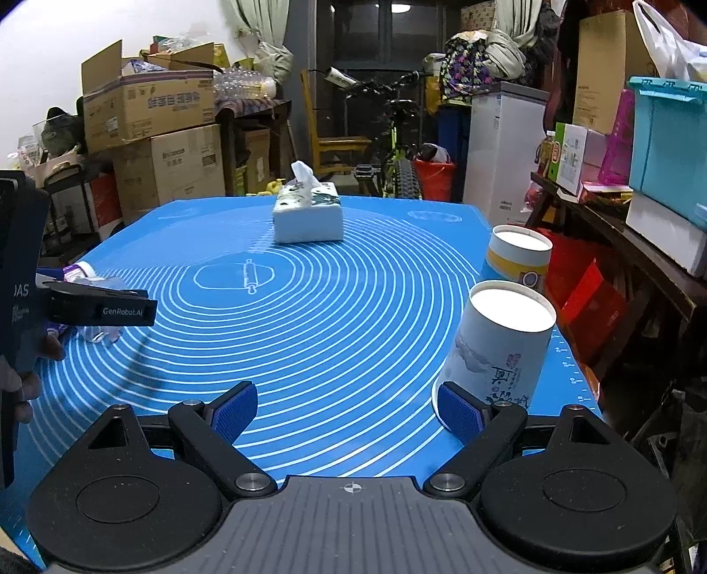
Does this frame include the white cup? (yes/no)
yes
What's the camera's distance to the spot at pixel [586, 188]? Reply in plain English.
That's 640 mm.
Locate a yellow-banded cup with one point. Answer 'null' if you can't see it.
[517, 261]
